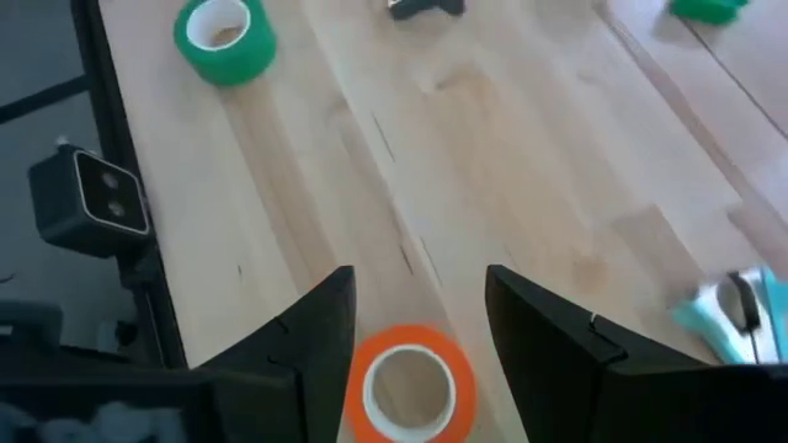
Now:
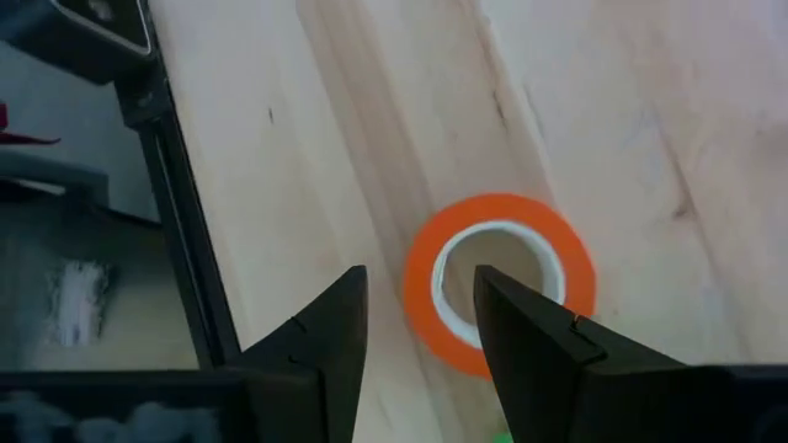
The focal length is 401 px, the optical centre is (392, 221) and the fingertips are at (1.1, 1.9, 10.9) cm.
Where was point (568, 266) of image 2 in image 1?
[457, 381]
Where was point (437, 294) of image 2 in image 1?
[369, 403]
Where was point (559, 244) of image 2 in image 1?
[451, 363]
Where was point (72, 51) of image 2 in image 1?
[91, 240]
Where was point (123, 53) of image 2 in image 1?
[128, 235]
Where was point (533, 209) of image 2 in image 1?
[434, 337]
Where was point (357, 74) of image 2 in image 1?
[304, 238]
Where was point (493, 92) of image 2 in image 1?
[401, 247]
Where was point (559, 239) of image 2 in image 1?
[451, 357]
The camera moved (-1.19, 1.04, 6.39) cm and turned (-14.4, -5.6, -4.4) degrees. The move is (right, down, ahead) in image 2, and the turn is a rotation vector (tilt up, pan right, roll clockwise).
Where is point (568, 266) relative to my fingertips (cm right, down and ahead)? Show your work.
Match in image 1: (457, 381)
Lens distortion: small
Without the rotation = (457, 381) rotated by (14.4, 5.6, 4.4) degrees = (484, 280)
Shift in x = 484 - 568 = -84 px
Pixels from centre = 484 - 392 = 92 px
Depth = (focal length * move right - pixels from centre * move ahead) / shift = (401 * (-1.19) - 92 * 6.39) / (-84) = (-477.19 - 587.88) / (-84) = -1065.07 / (-84) = 12.7 cm
Right of the camera = (x - centre x) * depth / focal length = (568 - 392) * 12.7 / 401 = 5.6 cm
Down from the camera = (y - centre y) * depth / focal length = (266 - 221) * 12.7 / 401 = 1.4 cm
From the fingertips = (right, down, depth) - fingertips = (5.6, 1.4, 12.7) - (1.1, 1.9, 10.9) = (4.5, -0.5, 1.8) cm
Between the fingers? no
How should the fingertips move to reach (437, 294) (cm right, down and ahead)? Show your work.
Match in image 1: (369, 403)
Lens distortion: small
Without the rotation = (369, 403) rotated by (14.4, 5.6, 4.4) degrees = (400, 291)
Shift in x = 400 - 437 = -37 px
Pixels from centre = 400 - 392 = 8 px
Depth = (focal length * move right - pixels from centre * move ahead) / shift = (401 * (-1.19) - 8 * 6.39) / (-37) = (-477.19 - 51.12) / (-37) = -528.31 / (-37) = 14.3 cm
Right of the camera = (x - centre x) * depth / focal length = (437 - 392) * 14.3 / 401 = 1.6 cm
Down from the camera = (y - centre y) * depth / focal length = (294 - 221) * 14.3 / 401 = 2.6 cm
From the fingertips = (right, down, depth) - fingertips = (1.6, 2.6, 14.3) - (1.1, 1.9, 10.9) = (0.5, 0.7, 3.4) cm
Between the fingers? no
